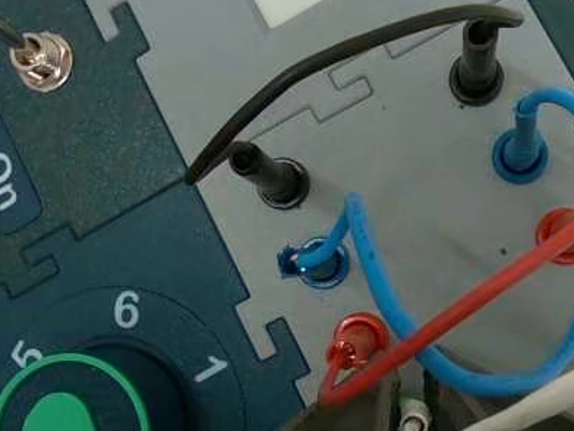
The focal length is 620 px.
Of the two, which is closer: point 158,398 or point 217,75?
point 158,398

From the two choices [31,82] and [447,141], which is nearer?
[447,141]

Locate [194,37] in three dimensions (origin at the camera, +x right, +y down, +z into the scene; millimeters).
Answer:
(-25, -49, 182)

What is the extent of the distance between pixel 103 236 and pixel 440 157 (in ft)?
0.311

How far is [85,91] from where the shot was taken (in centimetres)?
18.8

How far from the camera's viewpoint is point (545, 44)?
156 mm

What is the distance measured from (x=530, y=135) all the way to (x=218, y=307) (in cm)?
9.1

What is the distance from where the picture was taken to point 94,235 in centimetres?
18.2

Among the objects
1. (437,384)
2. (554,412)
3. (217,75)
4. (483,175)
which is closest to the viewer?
(554,412)

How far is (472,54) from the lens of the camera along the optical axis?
0.135 m

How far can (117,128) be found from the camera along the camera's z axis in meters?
0.184

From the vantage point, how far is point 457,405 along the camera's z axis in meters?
0.102

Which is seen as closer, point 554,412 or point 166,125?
point 554,412

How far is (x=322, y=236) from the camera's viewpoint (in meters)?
0.163

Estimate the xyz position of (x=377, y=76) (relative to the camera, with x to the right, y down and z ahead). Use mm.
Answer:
(24, -36, 166)

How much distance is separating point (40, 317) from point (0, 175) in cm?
4.3

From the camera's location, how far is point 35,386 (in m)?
0.159

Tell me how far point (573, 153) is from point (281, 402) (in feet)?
0.324

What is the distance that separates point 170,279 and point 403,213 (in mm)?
66

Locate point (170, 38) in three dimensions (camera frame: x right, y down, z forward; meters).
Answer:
(-0.031, -0.049, 0.184)

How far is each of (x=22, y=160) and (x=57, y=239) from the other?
1.01 inches

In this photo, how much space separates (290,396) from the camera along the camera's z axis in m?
0.162

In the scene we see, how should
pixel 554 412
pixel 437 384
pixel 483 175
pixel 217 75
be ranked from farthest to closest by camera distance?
pixel 217 75 > pixel 483 175 > pixel 437 384 > pixel 554 412
